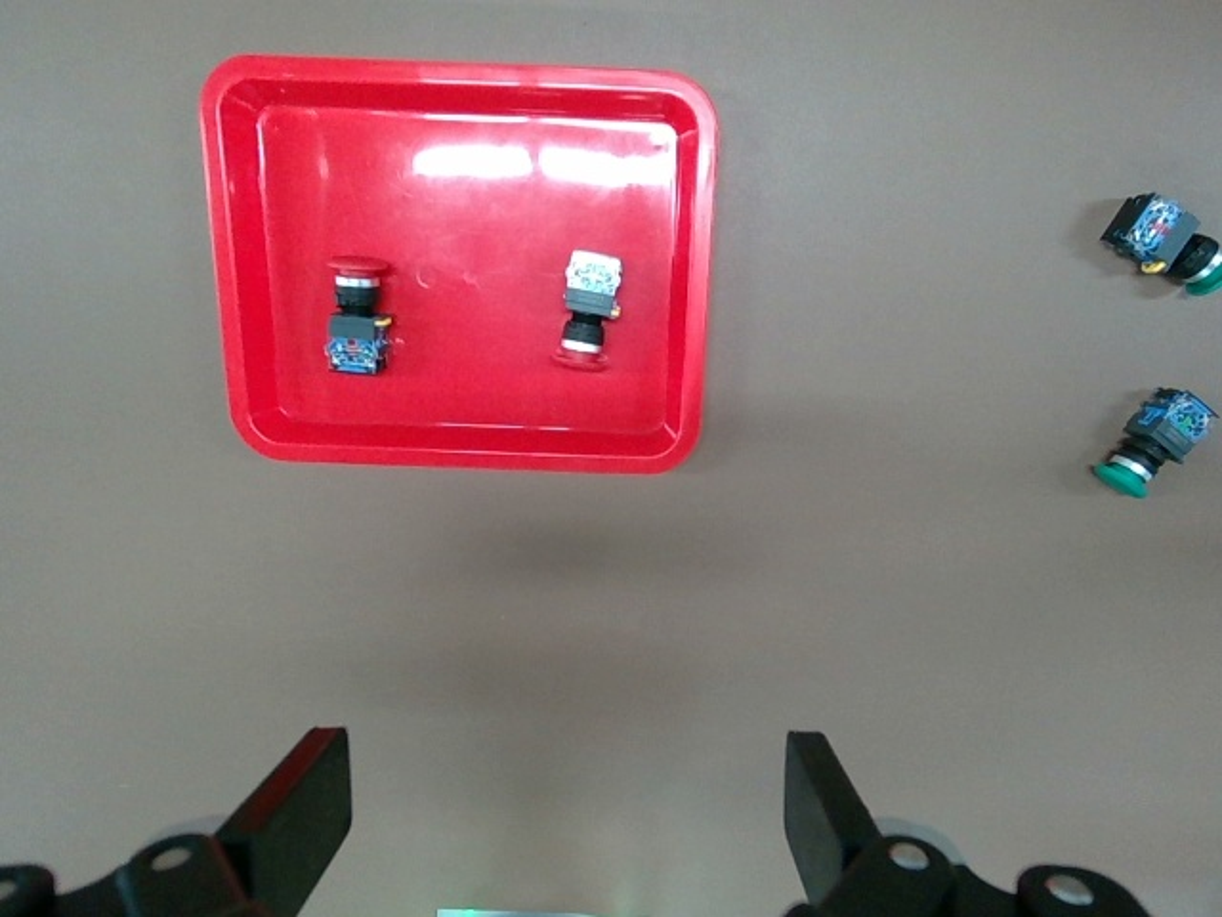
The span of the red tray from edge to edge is 331 millimetres.
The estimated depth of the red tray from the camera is 544 millimetres.
